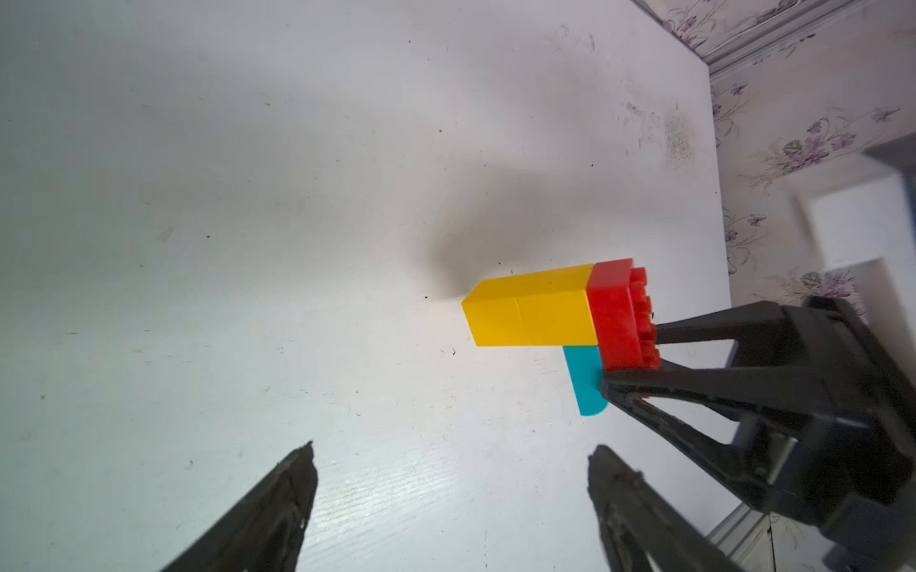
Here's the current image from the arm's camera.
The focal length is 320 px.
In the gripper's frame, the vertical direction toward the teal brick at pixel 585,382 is down.
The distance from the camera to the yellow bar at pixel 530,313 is 19.0 cm.
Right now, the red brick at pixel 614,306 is 11.2 cm from the gripper tips.
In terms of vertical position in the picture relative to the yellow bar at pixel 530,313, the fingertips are further down.
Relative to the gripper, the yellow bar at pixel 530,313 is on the right.
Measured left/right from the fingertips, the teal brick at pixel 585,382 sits 8.0 cm right.
